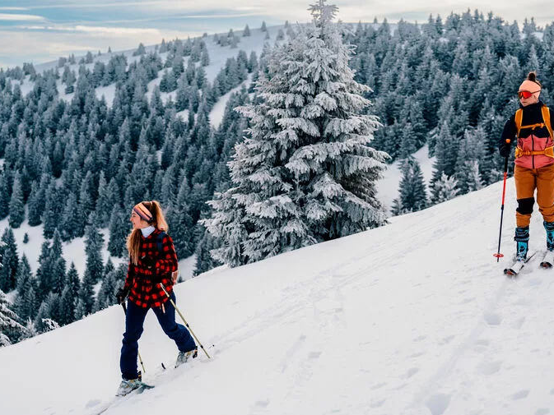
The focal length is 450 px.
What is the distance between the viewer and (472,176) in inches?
2280

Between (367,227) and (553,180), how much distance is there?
8.63 meters

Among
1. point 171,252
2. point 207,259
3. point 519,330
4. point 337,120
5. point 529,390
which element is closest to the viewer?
point 529,390

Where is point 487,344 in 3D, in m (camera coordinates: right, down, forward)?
(2.06, 1.34, 4.43)

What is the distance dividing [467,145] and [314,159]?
6360 centimetres

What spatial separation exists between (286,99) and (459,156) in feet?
204

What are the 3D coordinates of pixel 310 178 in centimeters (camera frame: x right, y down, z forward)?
(108, -93, 1446)

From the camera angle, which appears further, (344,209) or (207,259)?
(207,259)

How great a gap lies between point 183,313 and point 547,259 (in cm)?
627

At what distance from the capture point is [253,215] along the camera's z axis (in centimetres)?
1435

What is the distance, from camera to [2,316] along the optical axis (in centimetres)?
1408

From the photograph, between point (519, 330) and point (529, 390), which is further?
point (519, 330)

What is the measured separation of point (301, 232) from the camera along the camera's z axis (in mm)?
13539

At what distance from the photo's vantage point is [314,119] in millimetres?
14465

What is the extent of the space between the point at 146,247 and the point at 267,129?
9.95 m

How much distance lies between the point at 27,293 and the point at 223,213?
70695mm

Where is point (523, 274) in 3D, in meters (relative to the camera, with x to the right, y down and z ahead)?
(3.19, 0.86, 5.86)

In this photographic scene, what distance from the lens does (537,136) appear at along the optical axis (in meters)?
5.93

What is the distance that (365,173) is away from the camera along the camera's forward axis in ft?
48.3

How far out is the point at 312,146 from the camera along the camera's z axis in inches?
538

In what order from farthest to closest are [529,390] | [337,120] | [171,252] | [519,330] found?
[337,120], [171,252], [519,330], [529,390]

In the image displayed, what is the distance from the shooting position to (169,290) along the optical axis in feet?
17.9
